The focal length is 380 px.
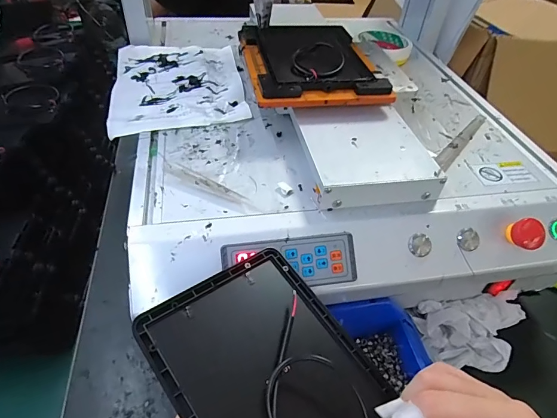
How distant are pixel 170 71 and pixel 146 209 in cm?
27.0

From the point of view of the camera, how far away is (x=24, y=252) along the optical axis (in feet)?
1.233

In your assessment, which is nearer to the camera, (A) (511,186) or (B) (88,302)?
(A) (511,186)

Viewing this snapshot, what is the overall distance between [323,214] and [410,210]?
3.31 inches

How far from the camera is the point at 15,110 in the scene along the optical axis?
0.544 m

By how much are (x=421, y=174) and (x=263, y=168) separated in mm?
152

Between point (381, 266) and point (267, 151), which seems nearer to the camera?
point (381, 266)

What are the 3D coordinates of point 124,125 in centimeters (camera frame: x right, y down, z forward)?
(-17.6, -9.6, 42.7)

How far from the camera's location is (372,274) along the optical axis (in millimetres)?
334

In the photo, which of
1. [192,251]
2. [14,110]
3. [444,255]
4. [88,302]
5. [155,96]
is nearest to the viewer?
[192,251]

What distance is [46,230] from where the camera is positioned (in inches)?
16.56

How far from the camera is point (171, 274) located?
12.07 inches

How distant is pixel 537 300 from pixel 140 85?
0.579 meters

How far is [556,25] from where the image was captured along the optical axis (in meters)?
1.006

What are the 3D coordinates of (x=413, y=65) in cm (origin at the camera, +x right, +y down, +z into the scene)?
(21.7, -23.1, 60.4)

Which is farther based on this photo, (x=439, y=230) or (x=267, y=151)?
(x=267, y=151)

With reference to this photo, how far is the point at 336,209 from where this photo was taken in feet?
1.136

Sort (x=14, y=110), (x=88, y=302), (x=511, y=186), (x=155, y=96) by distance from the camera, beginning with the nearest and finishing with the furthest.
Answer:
1. (x=511, y=186)
2. (x=88, y=302)
3. (x=155, y=96)
4. (x=14, y=110)

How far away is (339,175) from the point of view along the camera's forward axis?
0.336m

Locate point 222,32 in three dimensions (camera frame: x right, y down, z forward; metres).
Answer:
(-0.097, -0.306, 0.651)

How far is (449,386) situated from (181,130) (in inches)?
13.86

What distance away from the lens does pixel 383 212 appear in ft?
1.144

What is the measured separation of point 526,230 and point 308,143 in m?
0.215
